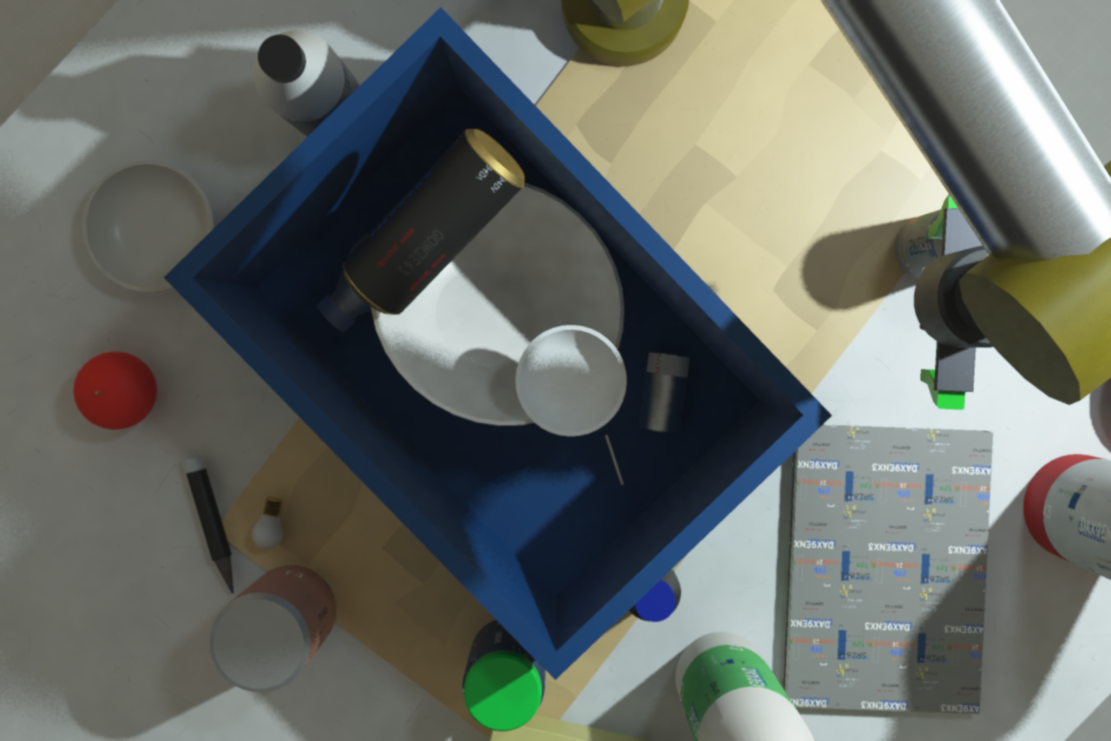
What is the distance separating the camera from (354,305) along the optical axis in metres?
0.903

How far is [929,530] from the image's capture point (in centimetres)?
93.9

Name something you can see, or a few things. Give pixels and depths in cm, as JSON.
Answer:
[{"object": "marker", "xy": [209, 516], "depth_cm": 93.9}, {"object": "bottle", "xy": [301, 78], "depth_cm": 79.8}]

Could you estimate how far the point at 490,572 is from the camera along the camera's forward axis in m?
0.816

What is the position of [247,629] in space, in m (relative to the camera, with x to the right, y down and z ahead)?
(-0.225, 0.190, 0.845)

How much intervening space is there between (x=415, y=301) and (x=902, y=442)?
1.337 ft

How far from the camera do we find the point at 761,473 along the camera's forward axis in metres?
0.781

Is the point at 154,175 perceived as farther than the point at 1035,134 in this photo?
Yes

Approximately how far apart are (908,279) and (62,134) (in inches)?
27.72

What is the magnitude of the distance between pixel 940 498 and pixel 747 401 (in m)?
0.174

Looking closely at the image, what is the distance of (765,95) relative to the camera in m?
0.942

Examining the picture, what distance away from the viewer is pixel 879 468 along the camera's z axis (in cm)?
93.7

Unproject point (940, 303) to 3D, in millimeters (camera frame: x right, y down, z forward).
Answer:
(219, -38, 657)

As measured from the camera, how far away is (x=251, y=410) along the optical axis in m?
0.953

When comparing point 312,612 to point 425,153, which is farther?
point 425,153

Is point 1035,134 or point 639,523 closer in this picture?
point 1035,134

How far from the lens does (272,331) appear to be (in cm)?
85.4

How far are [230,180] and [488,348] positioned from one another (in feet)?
0.862
